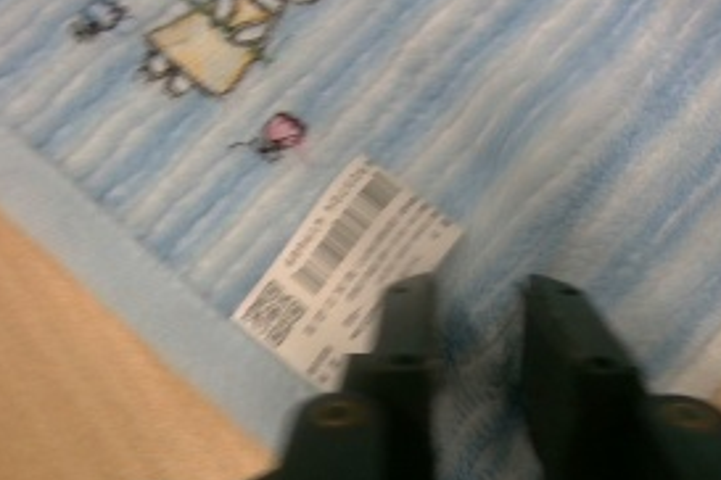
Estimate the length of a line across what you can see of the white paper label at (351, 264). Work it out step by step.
True size ≈ 4.1 cm
Opposite edges: (279, 355), (411, 190)
Size in the image = √((411 - 279)² + (355 - 190)²) = 211 px
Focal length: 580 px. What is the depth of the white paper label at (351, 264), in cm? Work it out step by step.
Distance = focal length × true size / size in the image = 580 × 4.1 / 211 = 11.3 cm
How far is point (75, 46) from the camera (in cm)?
12.7
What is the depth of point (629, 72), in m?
0.126
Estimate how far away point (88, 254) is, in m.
0.116
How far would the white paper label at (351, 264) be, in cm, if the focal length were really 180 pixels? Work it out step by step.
Distance = focal length × true size / size in the image = 180 × 4.1 / 211 = 3.5 cm
